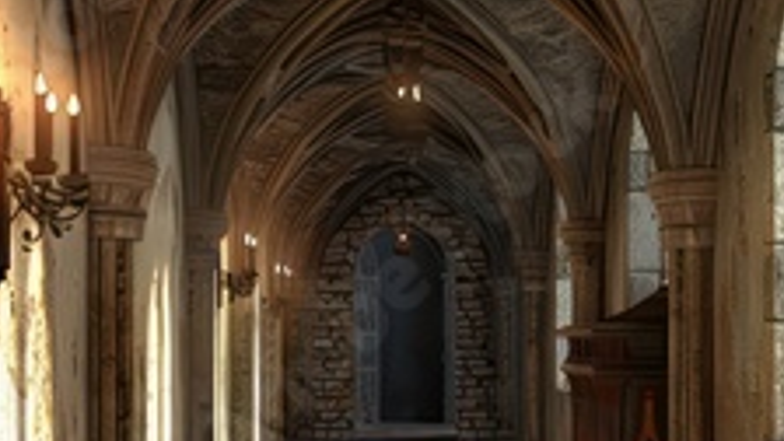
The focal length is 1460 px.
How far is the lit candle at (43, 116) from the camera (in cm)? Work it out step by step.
Opposite edges: (44, 75), (43, 173)
Physical size ≈ 34.2 cm
Size in pixels = √((44 − 43)² + (173 − 75)²) = 98 px
Depth = focal length × physical size / size in pixels = 1460 × 34.2 / 98 = 509.5 cm
